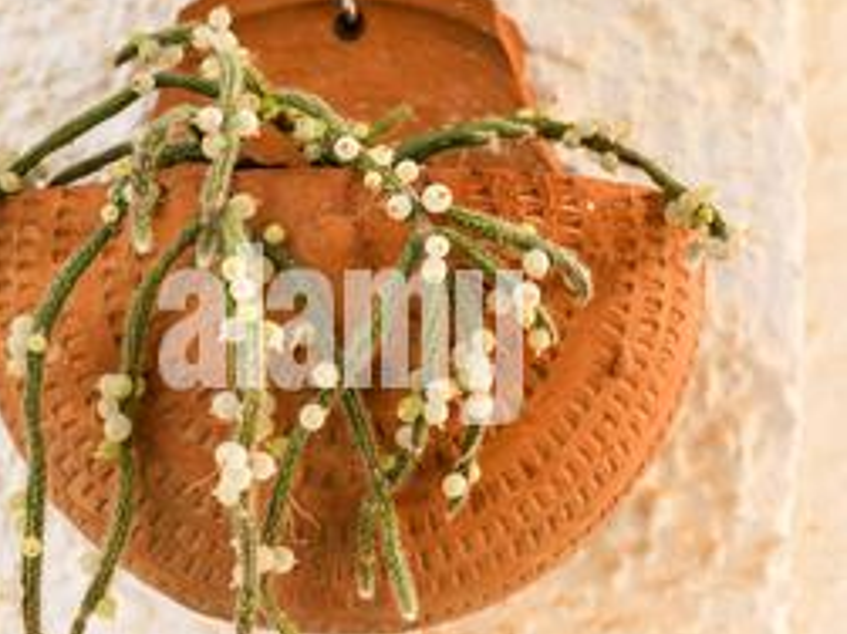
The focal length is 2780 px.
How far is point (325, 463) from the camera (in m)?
0.98
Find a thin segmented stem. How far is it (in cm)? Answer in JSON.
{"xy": [38, 443], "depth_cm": 95.1}
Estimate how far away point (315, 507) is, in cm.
97.9
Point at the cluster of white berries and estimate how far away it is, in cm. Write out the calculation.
Location: (528, 301)
Opposite edges: (524, 254), (534, 352)
Size in pixels = √((534 − 524)² + (352 − 254)²) = 99 px
Actual size ≈ 3.3 cm
Distance = focal length × actual size / size in pixels = 2780 × 3.3 / 99 = 92.7 cm
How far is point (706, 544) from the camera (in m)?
1.10
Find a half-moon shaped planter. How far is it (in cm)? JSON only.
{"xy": [332, 237], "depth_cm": 94.8}
